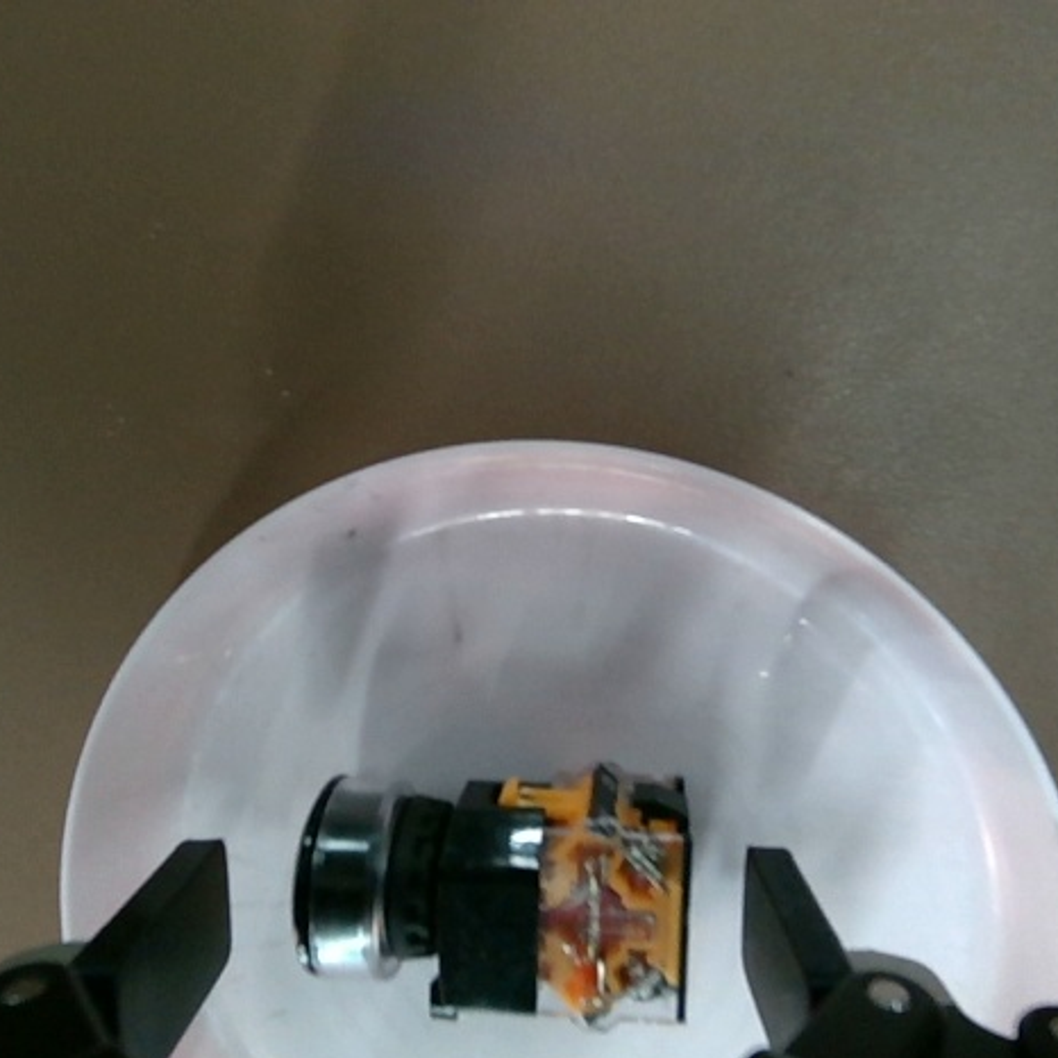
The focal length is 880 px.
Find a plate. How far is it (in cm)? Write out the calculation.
Location: (489, 611)
Endpoints: (80, 766), (1045, 766)
Span in the image = 1045 - 80 = 965 px
Actual span ≈ 17.1 cm
Distance = focal length × actual span / span in the image = 880 × 17.1 / 965 = 15.6 cm
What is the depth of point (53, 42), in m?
0.170
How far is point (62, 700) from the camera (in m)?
0.187
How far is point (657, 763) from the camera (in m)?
0.167
